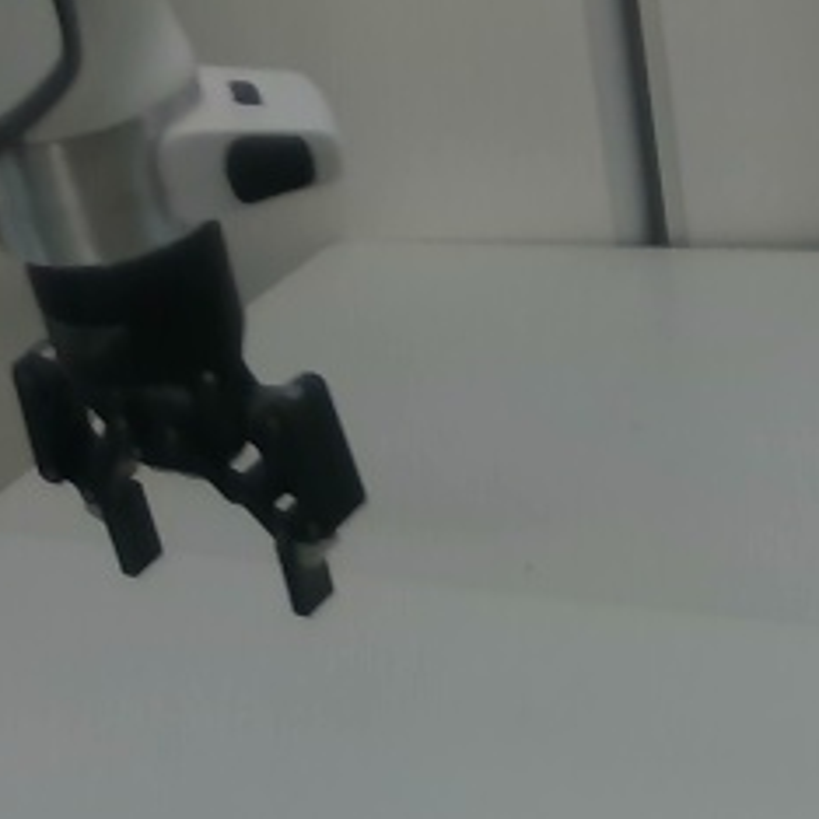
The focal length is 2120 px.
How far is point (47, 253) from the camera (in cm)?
75.5
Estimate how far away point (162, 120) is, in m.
0.737
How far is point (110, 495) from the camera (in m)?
0.885
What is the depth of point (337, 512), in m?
0.821
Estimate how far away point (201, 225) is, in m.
0.793
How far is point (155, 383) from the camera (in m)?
0.791
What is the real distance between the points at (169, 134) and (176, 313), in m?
0.068
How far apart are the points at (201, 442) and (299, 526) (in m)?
0.050
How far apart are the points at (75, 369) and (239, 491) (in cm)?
7.8
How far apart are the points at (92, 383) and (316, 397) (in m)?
0.084
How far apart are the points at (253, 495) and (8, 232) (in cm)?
13.5
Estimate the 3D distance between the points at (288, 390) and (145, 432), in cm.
7.3
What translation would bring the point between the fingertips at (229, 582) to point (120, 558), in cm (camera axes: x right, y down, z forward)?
-4.7, -1.1, 1.0
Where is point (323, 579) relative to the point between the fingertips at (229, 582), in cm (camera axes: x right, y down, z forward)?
4.2, 0.1, -4.0
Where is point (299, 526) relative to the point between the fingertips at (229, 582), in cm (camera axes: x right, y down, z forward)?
3.4, -1.9, -6.1
